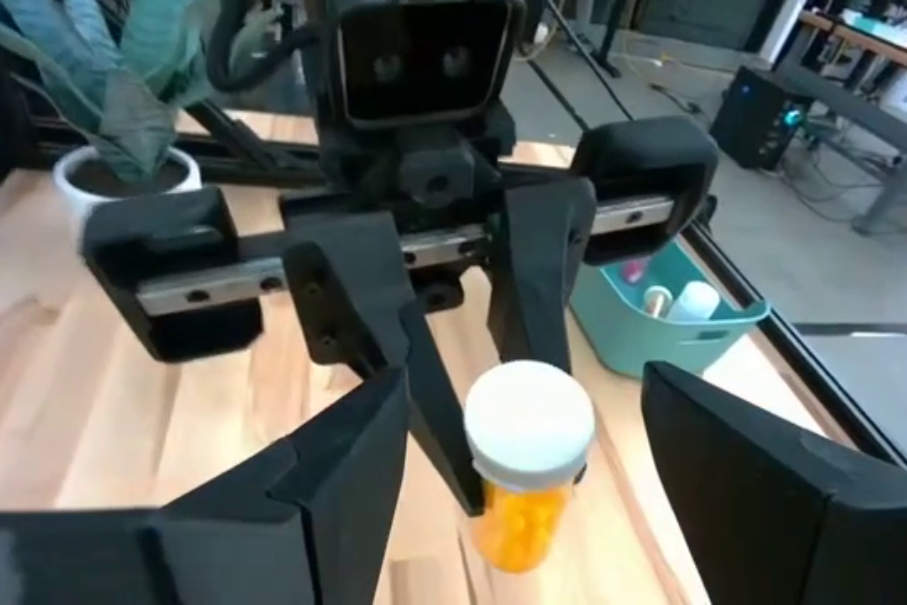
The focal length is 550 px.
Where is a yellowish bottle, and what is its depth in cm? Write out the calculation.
Pixel: (528, 412)
Endpoints: (476, 467), (581, 467)
Apparent span = 581 - 476 = 105 px
True span ≈ 2.0 cm
Distance from the camera = focal length * true span / apparent span = 550 * 2.0 / 105 = 10.5 cm
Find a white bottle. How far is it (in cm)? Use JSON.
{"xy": [696, 303], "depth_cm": 47.3}
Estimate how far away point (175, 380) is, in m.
0.369
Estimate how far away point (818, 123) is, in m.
3.412
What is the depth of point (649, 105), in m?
3.735
